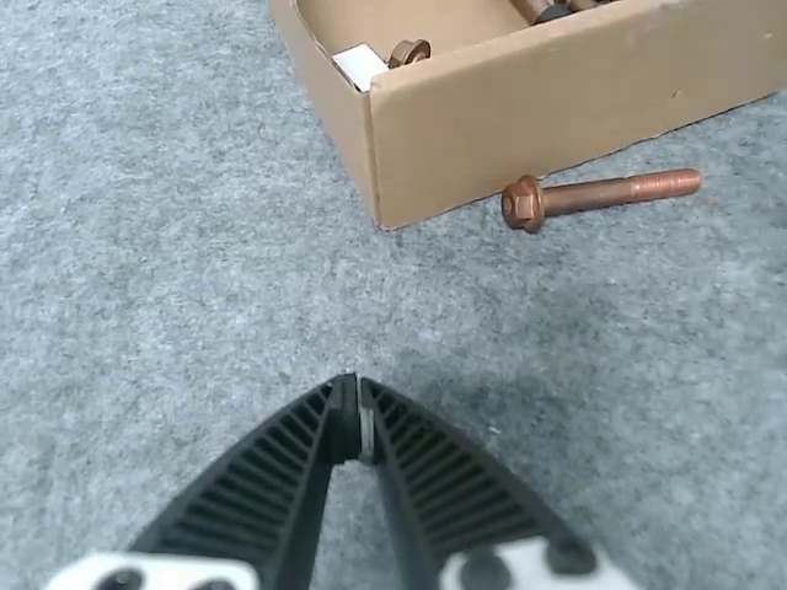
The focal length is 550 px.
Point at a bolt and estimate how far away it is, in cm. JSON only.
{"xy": [599, 196], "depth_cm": 20.3}
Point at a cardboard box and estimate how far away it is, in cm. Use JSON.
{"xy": [553, 100], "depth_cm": 18.0}
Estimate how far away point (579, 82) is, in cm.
17.8
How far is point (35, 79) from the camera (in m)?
0.255
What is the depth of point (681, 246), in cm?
20.2
